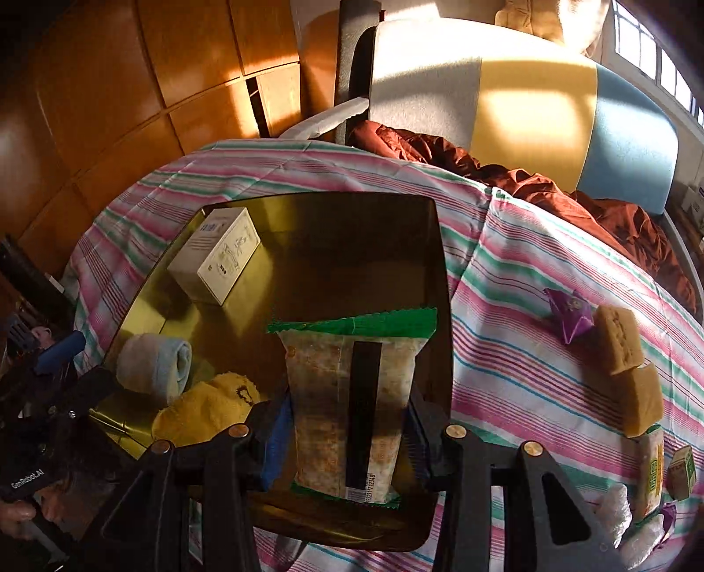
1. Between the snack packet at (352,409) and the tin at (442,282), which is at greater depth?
The tin sits farther back.
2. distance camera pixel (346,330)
Roughly 9.7 cm.
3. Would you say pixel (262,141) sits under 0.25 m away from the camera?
No
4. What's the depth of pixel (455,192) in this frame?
32.2 cm, roughly.
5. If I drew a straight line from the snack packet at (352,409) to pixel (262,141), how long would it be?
I get 61.7 cm.
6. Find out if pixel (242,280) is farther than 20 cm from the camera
Yes
